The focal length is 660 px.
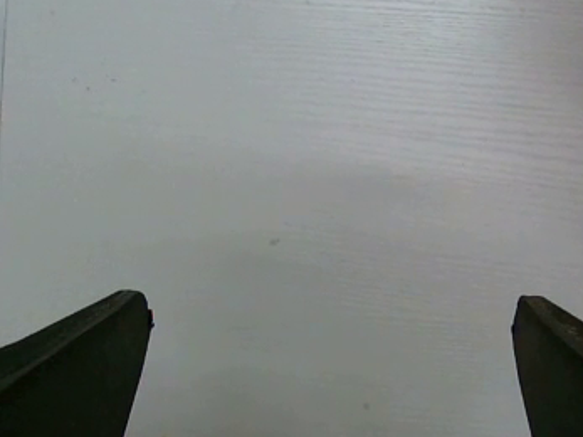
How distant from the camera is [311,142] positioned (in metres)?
0.356

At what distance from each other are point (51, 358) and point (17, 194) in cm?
28.8

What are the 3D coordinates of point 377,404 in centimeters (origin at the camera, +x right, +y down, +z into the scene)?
(4.8, 10.4, 36.4)

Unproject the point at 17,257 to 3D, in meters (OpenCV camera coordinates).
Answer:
(-0.149, 0.022, 0.375)

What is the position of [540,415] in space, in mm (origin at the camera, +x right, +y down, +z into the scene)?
(48, 38, 123)

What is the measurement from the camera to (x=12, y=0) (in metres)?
0.364

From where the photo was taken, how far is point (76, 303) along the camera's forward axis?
1.227ft

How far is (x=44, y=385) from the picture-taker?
0.106m

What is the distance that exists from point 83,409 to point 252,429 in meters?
0.266

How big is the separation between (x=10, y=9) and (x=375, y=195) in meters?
0.218

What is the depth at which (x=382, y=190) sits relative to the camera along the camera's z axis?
355 millimetres

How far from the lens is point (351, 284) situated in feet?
1.182

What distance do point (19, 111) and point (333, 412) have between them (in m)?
0.237

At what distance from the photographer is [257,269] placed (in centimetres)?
36.4

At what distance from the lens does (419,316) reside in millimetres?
358

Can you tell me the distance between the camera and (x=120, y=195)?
0.368 meters

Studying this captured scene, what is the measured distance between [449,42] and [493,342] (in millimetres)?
164

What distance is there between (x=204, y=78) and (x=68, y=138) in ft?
0.265
